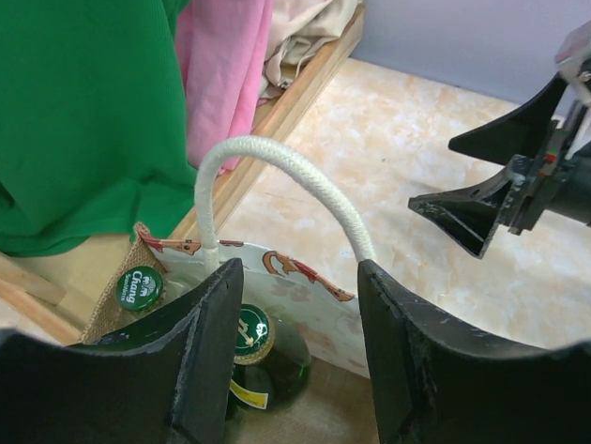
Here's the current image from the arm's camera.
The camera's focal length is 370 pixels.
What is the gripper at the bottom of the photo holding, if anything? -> Nothing that can be seen
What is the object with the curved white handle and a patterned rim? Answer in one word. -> Bag
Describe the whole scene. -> An open bag with a curved white handle stands in the foreground with green-capped bottles inside it. Green, pink and beige cloth lies around a wooden frame on the left and at the top. Another black gripper reaches in from the right over a light, marbled surface.
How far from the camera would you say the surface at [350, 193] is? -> 43.2 cm.
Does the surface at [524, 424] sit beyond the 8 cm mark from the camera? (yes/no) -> No.
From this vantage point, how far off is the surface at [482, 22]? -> 49.3 cm.
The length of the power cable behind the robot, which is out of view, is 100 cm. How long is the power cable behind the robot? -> The power cable behind the robot is 100 cm long.
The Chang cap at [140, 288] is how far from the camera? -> 20.4 cm.
